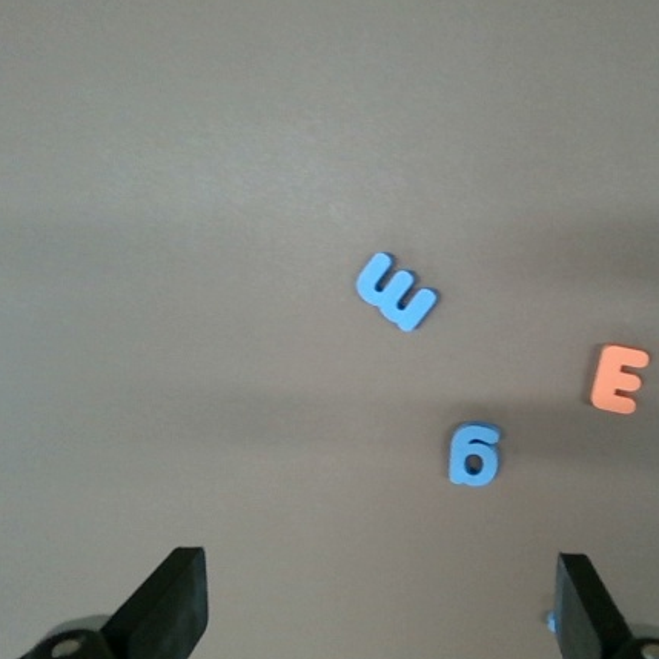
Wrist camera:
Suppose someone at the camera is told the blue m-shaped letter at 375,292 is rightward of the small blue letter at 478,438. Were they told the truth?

no

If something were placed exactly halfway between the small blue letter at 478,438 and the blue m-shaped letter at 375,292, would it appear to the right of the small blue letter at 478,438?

no

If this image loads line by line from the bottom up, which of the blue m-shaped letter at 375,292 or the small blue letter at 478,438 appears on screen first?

the small blue letter

